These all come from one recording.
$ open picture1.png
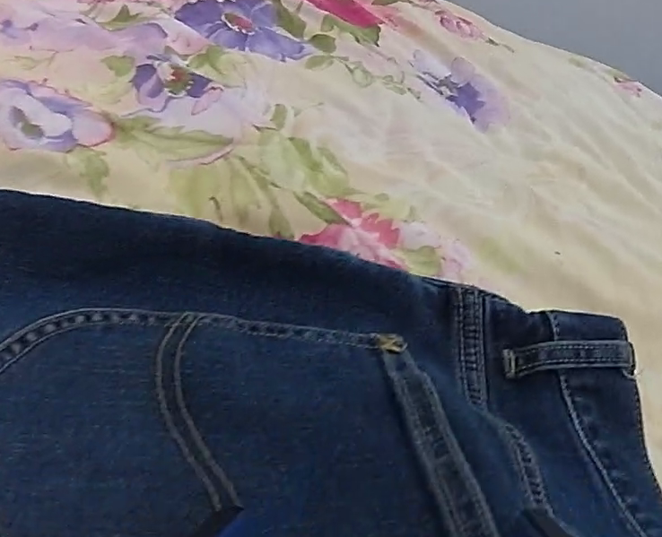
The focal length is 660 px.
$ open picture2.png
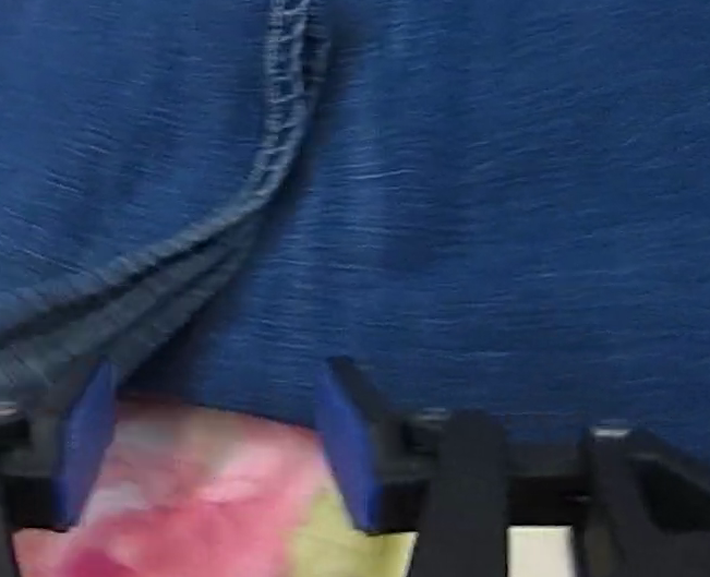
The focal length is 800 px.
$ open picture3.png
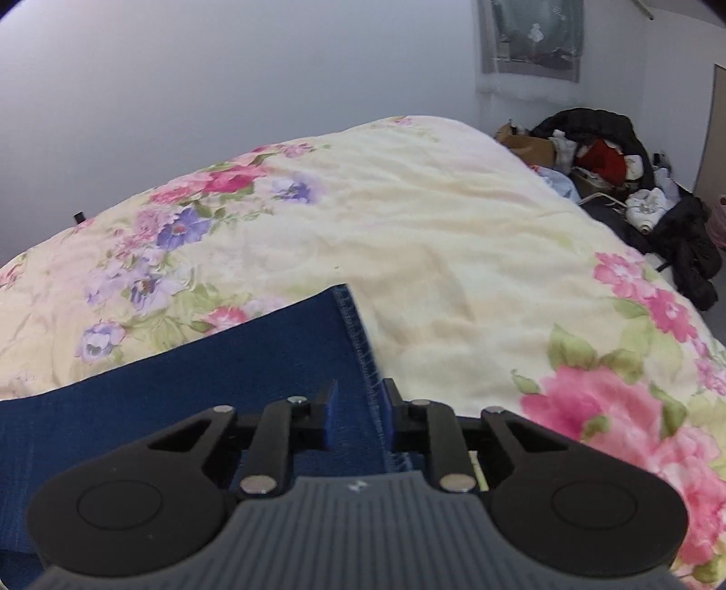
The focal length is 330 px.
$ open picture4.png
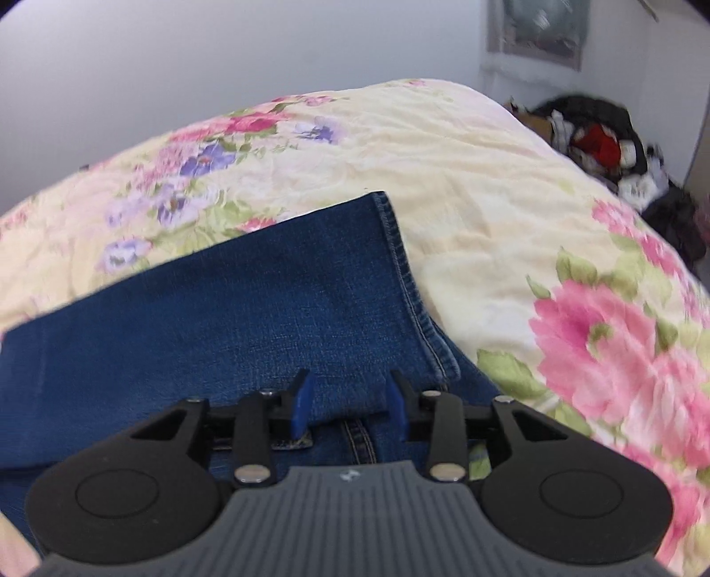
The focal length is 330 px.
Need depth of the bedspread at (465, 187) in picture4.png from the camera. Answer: ~32.6cm
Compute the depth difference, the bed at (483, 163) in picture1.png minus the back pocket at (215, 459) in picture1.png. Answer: ~23.1cm
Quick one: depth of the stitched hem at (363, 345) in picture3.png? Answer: ~23.4cm
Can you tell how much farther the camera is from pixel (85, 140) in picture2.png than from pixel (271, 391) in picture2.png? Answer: ~5.5cm
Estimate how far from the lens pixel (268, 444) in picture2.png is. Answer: ~21.5cm
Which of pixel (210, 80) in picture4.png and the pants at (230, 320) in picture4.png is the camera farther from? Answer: Pixel (210, 80) in picture4.png
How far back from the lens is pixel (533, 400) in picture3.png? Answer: ~21.2cm
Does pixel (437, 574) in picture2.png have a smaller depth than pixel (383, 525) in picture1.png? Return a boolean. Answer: True
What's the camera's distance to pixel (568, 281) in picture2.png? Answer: ~18.4cm
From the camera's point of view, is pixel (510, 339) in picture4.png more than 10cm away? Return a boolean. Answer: True
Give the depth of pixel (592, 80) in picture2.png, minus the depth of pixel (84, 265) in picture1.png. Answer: -5.2cm
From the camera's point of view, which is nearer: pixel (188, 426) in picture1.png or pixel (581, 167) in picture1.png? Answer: Pixel (188, 426) in picture1.png
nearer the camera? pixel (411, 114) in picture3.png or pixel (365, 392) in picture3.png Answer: Pixel (365, 392) in picture3.png
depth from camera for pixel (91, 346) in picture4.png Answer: ~24.4cm
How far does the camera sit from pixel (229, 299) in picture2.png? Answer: ~22.9cm
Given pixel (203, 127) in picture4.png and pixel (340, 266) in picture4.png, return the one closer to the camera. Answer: Pixel (340, 266) in picture4.png
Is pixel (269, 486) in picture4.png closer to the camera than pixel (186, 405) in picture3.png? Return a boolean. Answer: True
